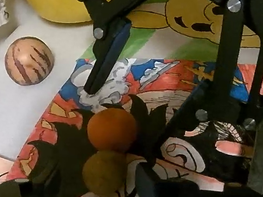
Q: The striped round fruit at <29, 61> less wide than 2 cm? Return a boolean.
A: False
